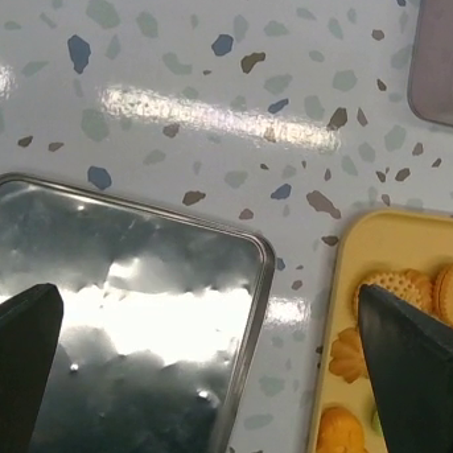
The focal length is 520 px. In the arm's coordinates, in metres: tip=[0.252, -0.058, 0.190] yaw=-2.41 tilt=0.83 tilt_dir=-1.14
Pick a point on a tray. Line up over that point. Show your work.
Tray: at (164, 289)
Spot straight below the gripper: (128, 230)
Gap right in the image: about 0.023 m
Gap up in the image: about -0.039 m
Image right, in the arm's axes = (cos(yaw), sin(yaw)) = (cos(-2.41), sin(-2.41)) = (-0.744, -0.668)
Image up, in the arm's axes = (-sin(yaw), cos(yaw)) = (0.668, -0.744)
Move = gap right * image right + gap up * image up = 0.023 * (-0.744, -0.668) + (-0.039) * (0.668, -0.744) = (-0.043, 0.014) m
Goal = tip + move = (0.252, -0.058) + (-0.043, 0.014) = (0.209, -0.044) m
Length of the move = sqrt((-0.043)^2 + 0.014^2) = 0.045 m
Lined up before moving (within 0.02 m)? 0.045 >= 0.02, so no
